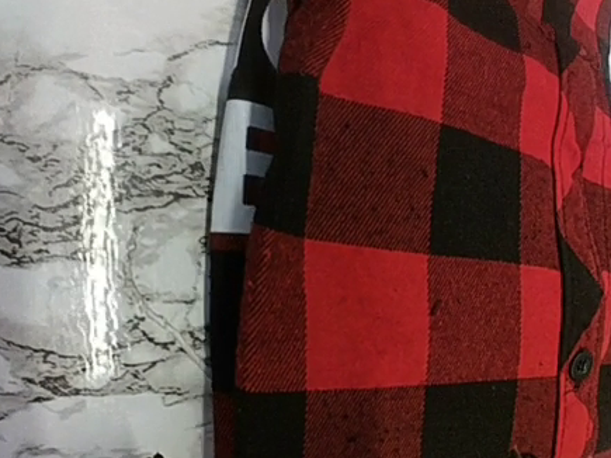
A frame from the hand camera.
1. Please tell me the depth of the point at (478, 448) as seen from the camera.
0.134 metres
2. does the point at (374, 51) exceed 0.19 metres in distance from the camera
no
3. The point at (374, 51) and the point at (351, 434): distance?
0.105 metres
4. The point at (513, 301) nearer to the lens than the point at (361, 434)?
no
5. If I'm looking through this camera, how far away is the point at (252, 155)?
0.127 metres
